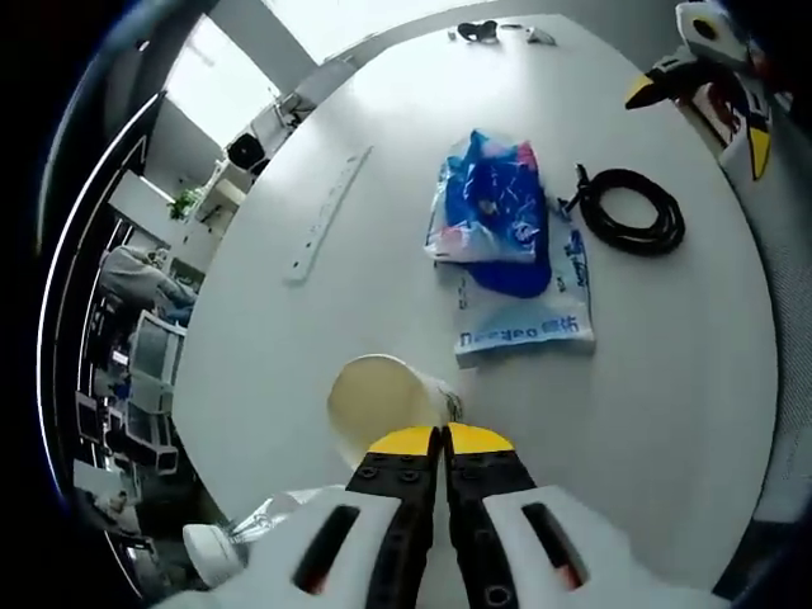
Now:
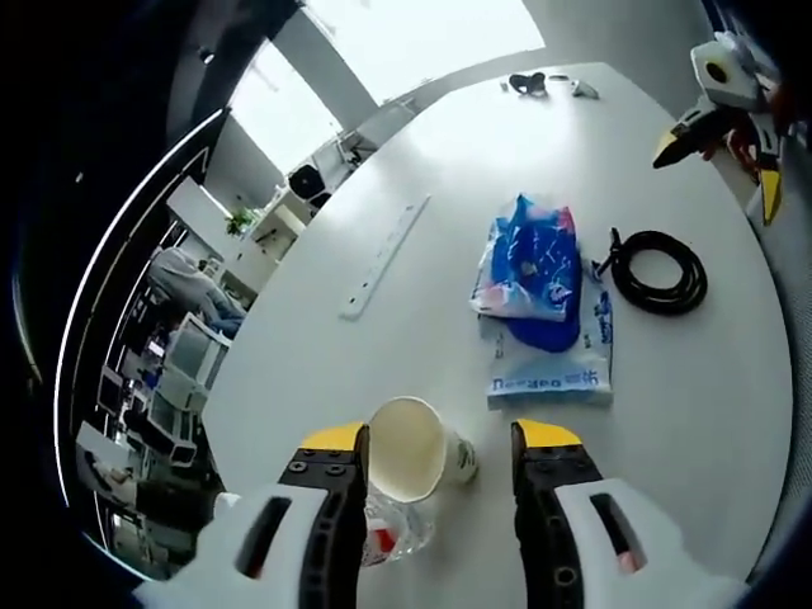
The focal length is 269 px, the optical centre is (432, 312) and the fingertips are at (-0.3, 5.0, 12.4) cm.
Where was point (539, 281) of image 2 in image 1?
[501, 220]
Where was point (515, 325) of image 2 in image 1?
[479, 270]
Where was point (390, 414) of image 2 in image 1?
[353, 375]
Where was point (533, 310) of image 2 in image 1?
[499, 252]
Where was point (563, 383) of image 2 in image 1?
[540, 332]
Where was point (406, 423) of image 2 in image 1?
[374, 381]
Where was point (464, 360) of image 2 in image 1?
[425, 314]
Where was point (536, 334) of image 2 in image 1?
[503, 279]
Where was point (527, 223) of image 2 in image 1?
[482, 161]
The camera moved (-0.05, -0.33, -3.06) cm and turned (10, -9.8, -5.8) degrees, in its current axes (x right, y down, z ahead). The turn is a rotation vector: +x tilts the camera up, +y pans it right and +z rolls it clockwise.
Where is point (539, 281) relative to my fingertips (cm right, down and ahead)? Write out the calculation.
In image 1: (501, 220)
Lens distortion: too large to triangulate
Depth ≈ 24.2 cm
Right of the camera ≈ 10.3 cm
Down from the camera ≈ -3.0 cm
Offset = (right, down, depth) − fingertips = (10.3, -3.0, 24.2) − (-0.3, 5.0, 12.4) = (10.6, -8.0, 11.8) cm
Between the fingers? no
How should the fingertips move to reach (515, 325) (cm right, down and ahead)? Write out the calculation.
In image 1: (479, 270)
Lens distortion: too large to triangulate
Depth ≈ 24.7 cm
Right of the camera ≈ 8.0 cm
Down from the camera ≈ 1.2 cm
Offset = (right, down, depth) − fingertips = (8.0, 1.2, 24.7) − (-0.3, 5.0, 12.4) = (8.3, -3.8, 12.3) cm
Between the fingers? no
